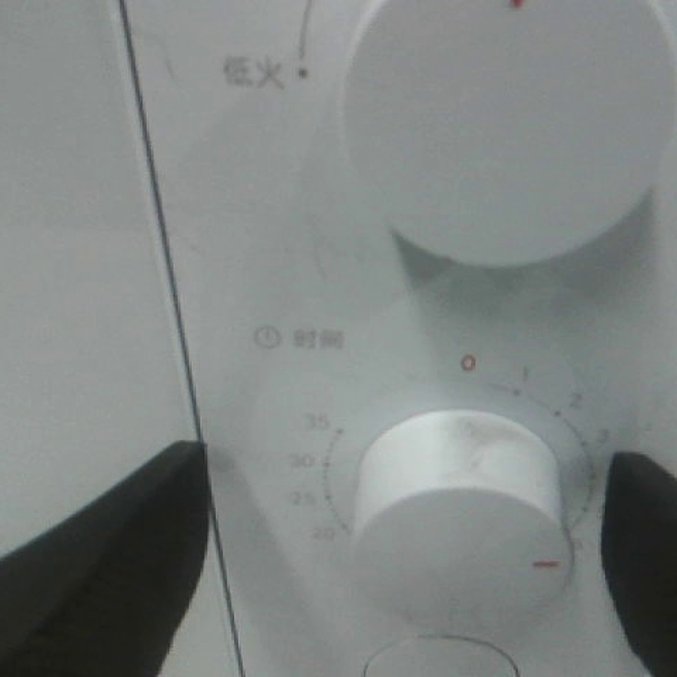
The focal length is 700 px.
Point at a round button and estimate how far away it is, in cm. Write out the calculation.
Position in the image: (507, 126)
Edges: (343, 132), (670, 132)
Apparent size = 670 - 343 = 327 px
Physical size ~ 3.5 cm
Distance from the camera = focal length * physical size / apparent size = 700 * 3.5 / 327 = 7.5 cm
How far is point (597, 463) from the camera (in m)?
0.122
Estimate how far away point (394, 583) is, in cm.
11.7
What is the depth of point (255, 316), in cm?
10.8
